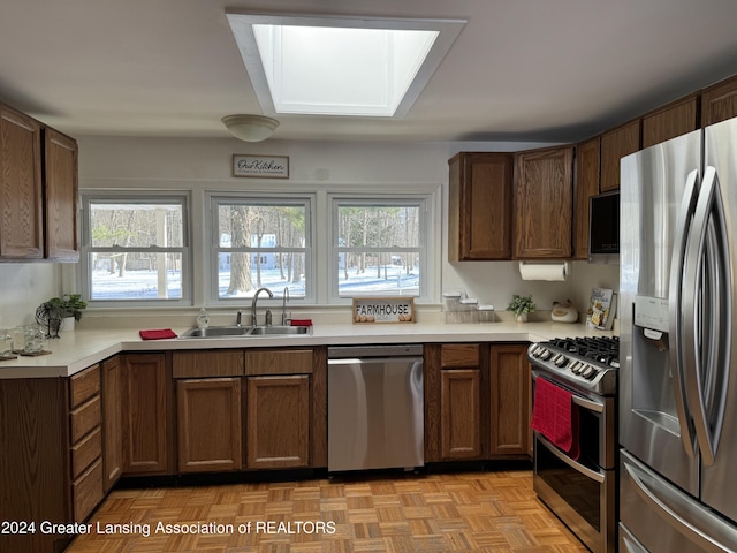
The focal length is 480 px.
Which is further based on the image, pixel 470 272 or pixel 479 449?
pixel 470 272

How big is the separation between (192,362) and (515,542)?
2.03m

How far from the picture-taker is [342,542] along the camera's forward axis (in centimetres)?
238

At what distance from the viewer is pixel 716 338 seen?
4.84ft

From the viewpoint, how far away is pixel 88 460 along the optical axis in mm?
2426

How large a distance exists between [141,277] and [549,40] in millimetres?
3071

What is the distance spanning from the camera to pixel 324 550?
231 cm

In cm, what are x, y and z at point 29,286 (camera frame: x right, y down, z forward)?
(-217, 6, 305)

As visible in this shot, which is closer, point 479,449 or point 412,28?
point 412,28

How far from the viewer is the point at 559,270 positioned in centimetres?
334

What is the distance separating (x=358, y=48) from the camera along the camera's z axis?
108 inches

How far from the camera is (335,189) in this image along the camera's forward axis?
3.60 metres

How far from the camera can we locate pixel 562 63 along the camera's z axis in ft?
7.09

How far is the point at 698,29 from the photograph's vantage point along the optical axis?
6.04 ft

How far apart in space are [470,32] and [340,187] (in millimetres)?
1878

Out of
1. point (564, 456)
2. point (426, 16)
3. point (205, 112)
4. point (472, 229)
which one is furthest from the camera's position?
point (472, 229)

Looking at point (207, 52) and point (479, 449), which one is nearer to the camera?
point (207, 52)

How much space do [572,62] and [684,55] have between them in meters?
0.46

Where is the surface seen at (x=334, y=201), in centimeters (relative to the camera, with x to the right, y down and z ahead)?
(-26, -58, 366)

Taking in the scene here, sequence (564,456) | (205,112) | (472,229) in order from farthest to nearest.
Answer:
(472,229) → (205,112) → (564,456)

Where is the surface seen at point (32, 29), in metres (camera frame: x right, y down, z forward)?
(-1.27, -0.93, 1.80)

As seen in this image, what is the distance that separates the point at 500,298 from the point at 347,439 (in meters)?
1.63

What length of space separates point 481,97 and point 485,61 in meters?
0.50
